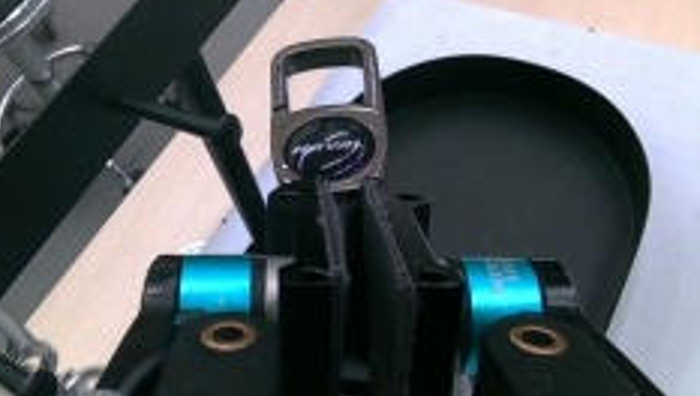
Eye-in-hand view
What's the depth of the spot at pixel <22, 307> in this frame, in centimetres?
110.9cm
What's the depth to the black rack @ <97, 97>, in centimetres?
15.5cm
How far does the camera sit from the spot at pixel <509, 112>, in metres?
0.360m
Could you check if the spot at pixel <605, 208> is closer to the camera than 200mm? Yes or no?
No
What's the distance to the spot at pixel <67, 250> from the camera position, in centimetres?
116.0cm
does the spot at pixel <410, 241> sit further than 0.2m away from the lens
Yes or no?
No
